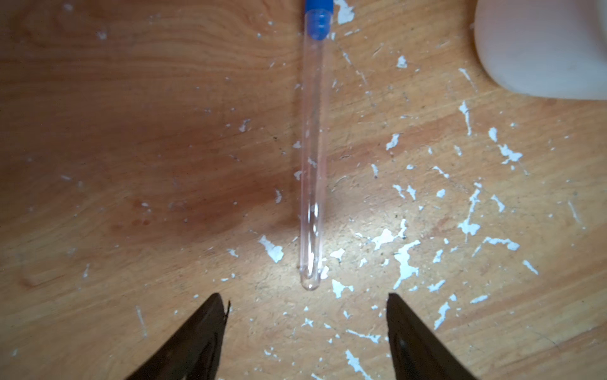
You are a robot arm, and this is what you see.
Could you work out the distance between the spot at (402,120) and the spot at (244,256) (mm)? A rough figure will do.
Estimated: 129 millimeters.
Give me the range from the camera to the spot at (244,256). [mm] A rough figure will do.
Roughly 137 millimeters from the viewpoint.
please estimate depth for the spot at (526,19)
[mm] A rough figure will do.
Looks like 102 millimeters.
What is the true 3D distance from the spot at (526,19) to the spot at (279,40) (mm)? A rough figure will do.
122 millimeters
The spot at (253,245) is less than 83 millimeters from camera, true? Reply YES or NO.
NO.
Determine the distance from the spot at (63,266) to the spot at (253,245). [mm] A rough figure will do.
Looks like 110 millimeters.
